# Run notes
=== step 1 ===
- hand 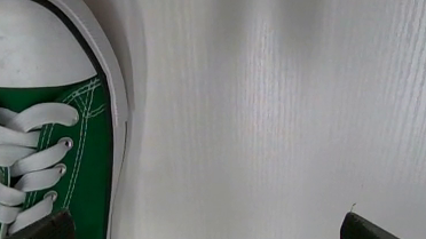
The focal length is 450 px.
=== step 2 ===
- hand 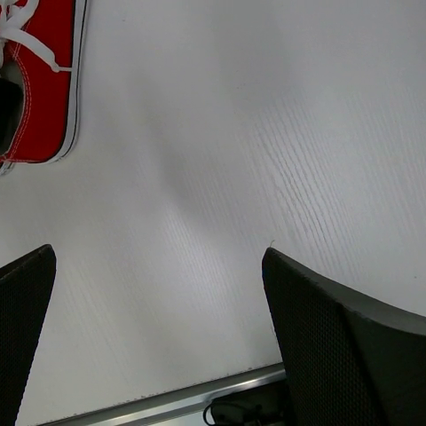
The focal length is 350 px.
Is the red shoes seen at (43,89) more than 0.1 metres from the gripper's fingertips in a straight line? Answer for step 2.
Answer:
yes
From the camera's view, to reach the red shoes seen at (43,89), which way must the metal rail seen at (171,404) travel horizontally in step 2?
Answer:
left
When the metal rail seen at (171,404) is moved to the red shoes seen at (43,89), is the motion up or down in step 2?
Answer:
up
